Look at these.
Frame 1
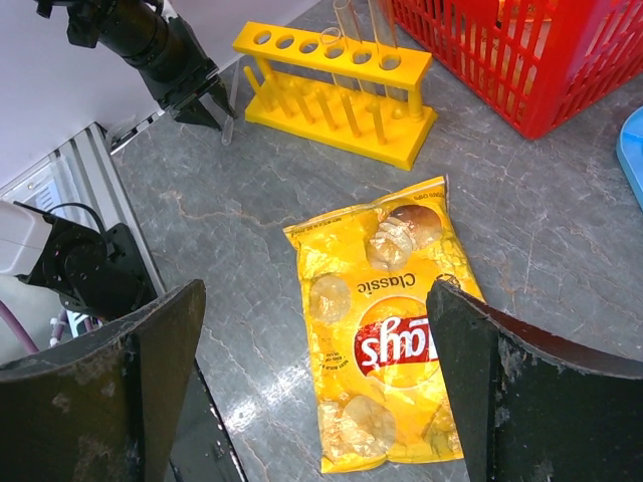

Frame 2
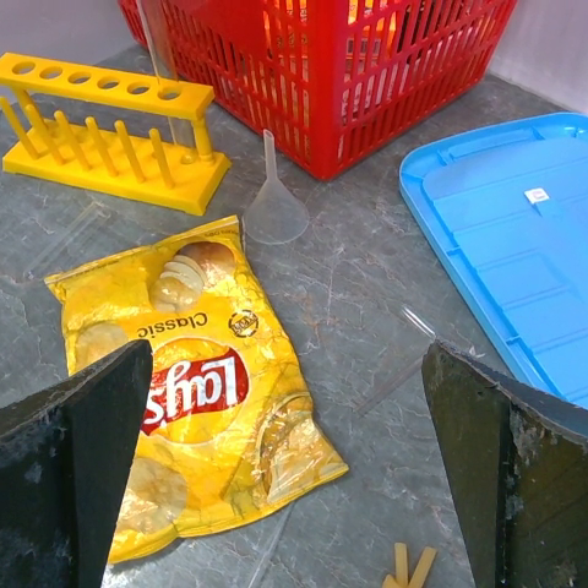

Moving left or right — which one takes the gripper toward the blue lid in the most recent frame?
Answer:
Right
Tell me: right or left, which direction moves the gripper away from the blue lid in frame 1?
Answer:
Left
